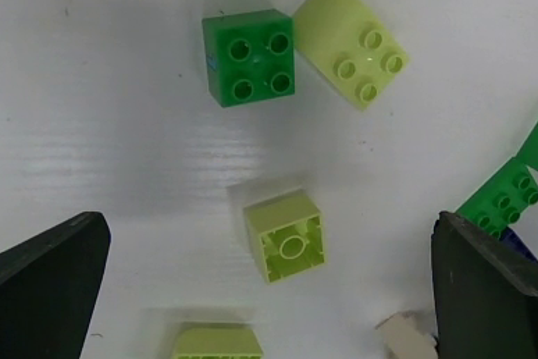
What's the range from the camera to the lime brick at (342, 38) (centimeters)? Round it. 22 centimeters
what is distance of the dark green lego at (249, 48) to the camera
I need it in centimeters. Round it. 20 centimeters
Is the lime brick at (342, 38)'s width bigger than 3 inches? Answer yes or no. No
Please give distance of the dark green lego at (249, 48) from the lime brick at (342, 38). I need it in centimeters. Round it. 4 centimeters
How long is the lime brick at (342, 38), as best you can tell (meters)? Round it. 0.05 meters
